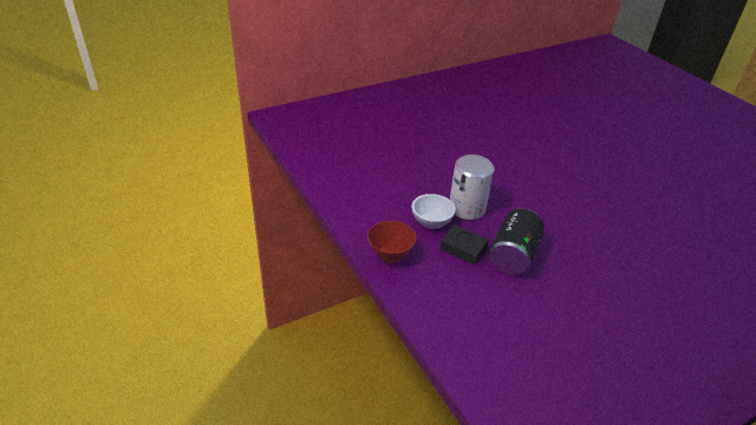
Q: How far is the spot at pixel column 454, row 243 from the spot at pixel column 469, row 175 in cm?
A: around 13 centimetres
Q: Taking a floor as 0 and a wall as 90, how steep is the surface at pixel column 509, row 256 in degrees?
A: around 90 deg
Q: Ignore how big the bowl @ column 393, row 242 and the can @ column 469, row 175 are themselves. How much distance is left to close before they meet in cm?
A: around 13 centimetres
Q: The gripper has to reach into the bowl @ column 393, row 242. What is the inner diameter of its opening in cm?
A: around 8 centimetres
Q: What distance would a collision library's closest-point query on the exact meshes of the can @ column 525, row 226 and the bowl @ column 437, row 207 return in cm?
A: around 9 centimetres
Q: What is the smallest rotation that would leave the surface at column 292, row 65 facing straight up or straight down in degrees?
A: around 90 deg
